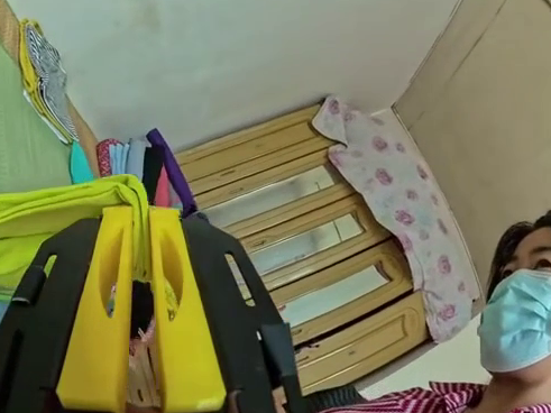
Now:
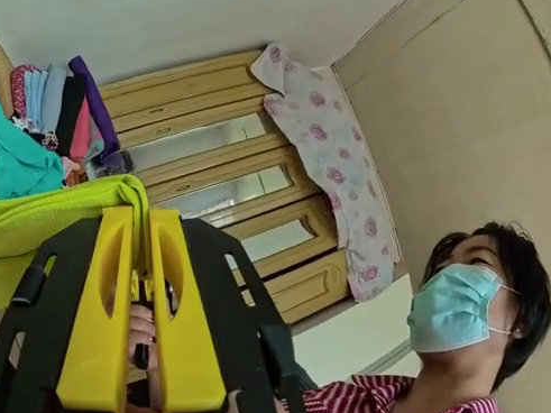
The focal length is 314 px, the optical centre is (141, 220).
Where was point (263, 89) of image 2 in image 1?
[326, 141]
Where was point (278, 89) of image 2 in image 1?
[341, 139]
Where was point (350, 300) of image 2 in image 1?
[430, 342]
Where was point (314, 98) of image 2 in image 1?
[377, 143]
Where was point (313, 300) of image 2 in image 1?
[393, 345]
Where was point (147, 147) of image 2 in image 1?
[224, 207]
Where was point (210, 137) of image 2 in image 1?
[282, 193]
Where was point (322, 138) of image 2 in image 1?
[388, 182]
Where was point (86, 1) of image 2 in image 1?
[158, 80]
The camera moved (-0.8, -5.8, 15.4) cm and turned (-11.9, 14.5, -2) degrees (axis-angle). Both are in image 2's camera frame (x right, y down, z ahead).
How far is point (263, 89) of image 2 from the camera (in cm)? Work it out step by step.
Same point in image 1: (326, 141)
Lens distortion: too large to triangulate
Depth by eye ~ 213.2 cm
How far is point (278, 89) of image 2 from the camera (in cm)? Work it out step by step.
Same point in image 1: (341, 139)
Lens distortion: too large to triangulate
Depth by eye ~ 209.9 cm
